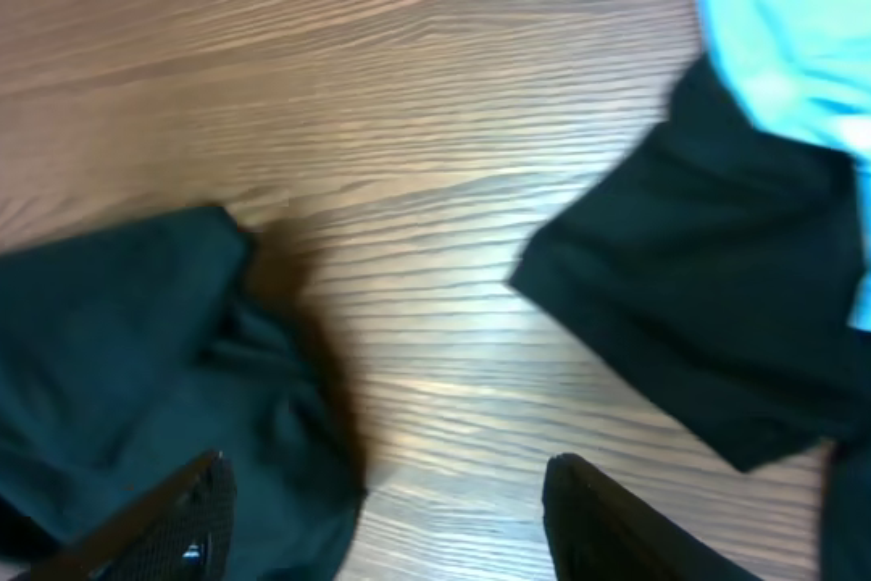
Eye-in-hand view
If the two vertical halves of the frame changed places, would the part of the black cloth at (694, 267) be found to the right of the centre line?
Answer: no
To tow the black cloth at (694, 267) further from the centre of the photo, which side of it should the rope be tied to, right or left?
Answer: right
